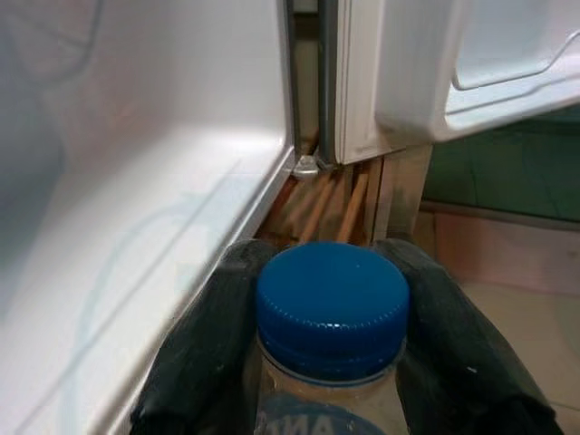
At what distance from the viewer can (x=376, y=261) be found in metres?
0.075

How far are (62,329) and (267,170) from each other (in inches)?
6.58

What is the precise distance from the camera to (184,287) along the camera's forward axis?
0.199m

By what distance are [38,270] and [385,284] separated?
21.8cm

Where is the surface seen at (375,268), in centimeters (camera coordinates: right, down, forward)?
(1.6, 1.0, 7.3)

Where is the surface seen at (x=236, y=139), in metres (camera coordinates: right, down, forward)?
(-0.048, -0.065, 0.313)

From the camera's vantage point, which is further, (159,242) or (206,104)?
(206,104)

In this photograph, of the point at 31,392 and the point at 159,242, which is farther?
the point at 159,242

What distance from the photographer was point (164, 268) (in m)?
0.210

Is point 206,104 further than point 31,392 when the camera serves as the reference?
Yes

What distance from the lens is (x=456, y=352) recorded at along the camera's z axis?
0.058 metres

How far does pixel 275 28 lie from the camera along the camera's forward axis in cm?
26.0

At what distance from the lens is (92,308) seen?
0.627ft

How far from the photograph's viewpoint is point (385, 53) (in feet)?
0.823

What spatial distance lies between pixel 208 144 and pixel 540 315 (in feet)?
3.226

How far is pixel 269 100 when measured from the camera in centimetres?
29.7

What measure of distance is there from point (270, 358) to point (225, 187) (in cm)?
21.0

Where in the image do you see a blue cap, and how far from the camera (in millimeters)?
(333,300), 65 millimeters
